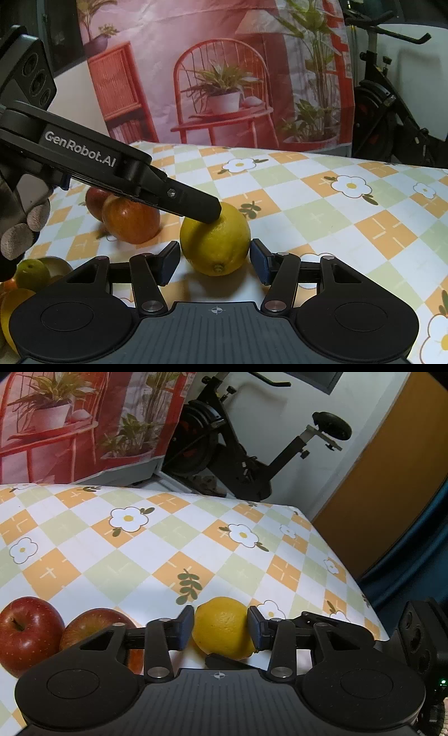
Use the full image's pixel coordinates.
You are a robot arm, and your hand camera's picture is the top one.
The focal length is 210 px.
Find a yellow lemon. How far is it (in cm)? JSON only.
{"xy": [216, 241], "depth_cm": 12.3}
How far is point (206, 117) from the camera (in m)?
0.859
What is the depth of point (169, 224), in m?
0.244
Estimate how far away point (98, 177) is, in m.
0.079
